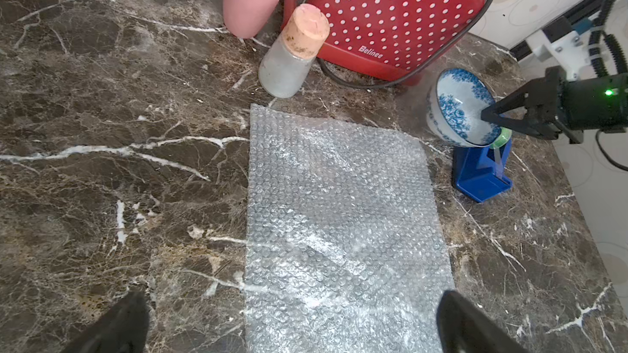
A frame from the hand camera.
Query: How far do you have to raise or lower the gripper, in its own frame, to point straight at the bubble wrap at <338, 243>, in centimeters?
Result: 18.2 cm down.
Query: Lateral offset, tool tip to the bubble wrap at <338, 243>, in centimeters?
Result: 5.9 cm to the right.
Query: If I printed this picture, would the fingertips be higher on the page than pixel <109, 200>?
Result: No.
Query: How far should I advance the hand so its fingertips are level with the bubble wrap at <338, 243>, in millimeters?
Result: 210 mm.
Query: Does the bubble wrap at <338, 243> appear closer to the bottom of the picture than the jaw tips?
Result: No.
